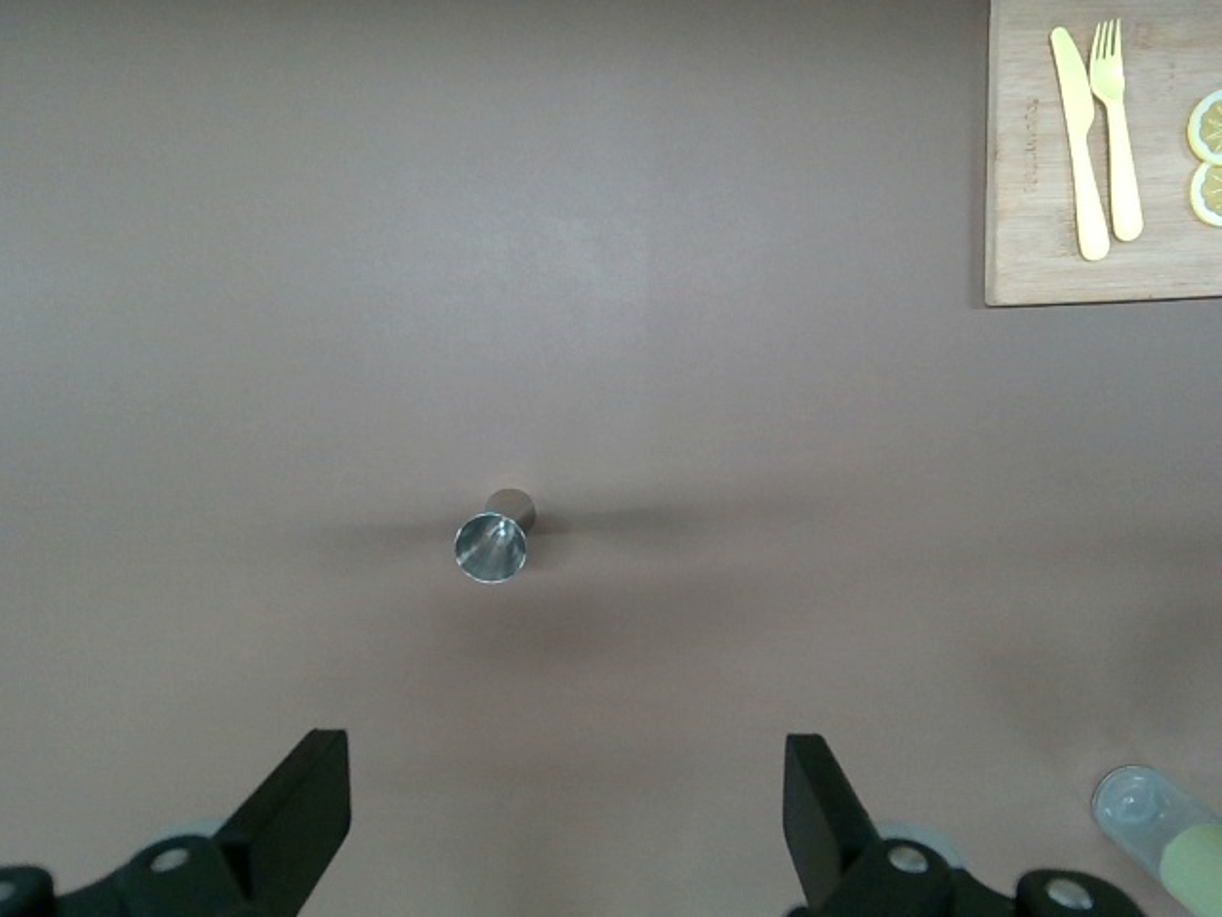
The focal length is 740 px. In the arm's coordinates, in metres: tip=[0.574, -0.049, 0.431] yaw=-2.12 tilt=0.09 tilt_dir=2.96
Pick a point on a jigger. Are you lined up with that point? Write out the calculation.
Jigger: pixel (489, 543)
Spot straight below the gripper: (586, 449)
Error right in the image ≈ -0.065 m
Error up in the image ≈ -0.045 m
Image right, in the arm's axes = (cos(yaw), sin(yaw)) = (cos(-2.12), sin(-2.12)) = (-0.522, -0.853)
Image up, in the arm's axes = (-sin(yaw), cos(yaw)) = (0.853, -0.522)
Move = error right · image right + error up · image up = -0.065 · (-0.522, -0.853) + (-0.045) · (0.853, -0.522) = (-0.004, 0.079) m
Goal = tip + move = (0.574, -0.049) + (-0.004, 0.079) = (0.570, 0.030) m
Length of the move = √((-0.004)² + 0.079²) = 0.079 m
Lined up (within 0.02 m)? 0.079 ≥ 0.02, so no
